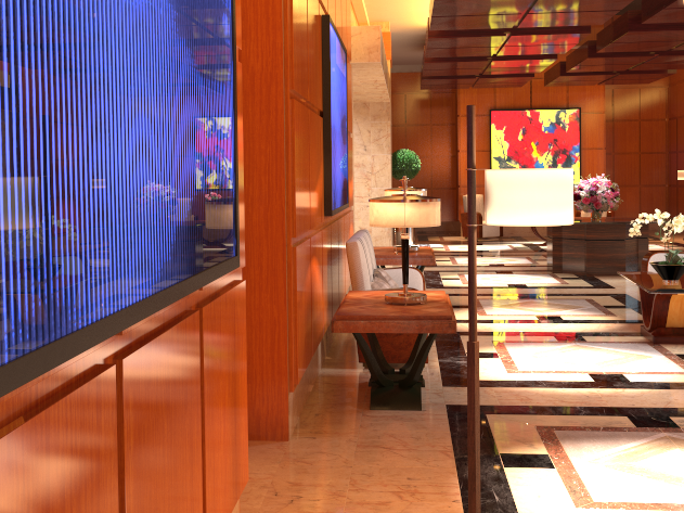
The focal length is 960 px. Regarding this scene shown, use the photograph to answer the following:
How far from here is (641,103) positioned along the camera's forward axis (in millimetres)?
23645

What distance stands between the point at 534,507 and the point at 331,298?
11.6 ft

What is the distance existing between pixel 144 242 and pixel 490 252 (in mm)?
15931

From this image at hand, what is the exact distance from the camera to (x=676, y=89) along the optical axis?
22825 mm

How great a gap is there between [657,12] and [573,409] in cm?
709

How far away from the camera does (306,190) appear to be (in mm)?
5724

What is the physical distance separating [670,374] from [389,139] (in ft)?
35.7

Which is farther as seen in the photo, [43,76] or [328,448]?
[328,448]

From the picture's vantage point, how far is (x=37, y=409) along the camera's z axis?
62.4 inches

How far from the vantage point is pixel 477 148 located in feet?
71.6

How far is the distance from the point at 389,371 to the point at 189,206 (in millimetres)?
4202

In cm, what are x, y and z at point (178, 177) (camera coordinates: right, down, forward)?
(-40, -19, 229)

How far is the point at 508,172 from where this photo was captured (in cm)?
326

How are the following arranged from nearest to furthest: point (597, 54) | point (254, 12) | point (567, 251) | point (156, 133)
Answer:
point (156, 133)
point (254, 12)
point (567, 251)
point (597, 54)

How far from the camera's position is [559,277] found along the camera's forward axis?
1330 centimetres

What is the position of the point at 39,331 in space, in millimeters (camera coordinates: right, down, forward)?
(-452, 112, 1422)

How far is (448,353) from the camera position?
7.75 metres

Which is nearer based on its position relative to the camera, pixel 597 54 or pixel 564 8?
pixel 564 8

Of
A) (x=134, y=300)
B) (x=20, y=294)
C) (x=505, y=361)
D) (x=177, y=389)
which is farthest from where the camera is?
(x=505, y=361)

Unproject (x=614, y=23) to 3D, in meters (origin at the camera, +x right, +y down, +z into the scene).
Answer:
(3.87, -3.33, 13.77)

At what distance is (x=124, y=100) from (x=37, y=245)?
0.53 metres

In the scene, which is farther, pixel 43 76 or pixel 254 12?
pixel 254 12

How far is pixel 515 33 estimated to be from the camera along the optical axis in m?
13.0
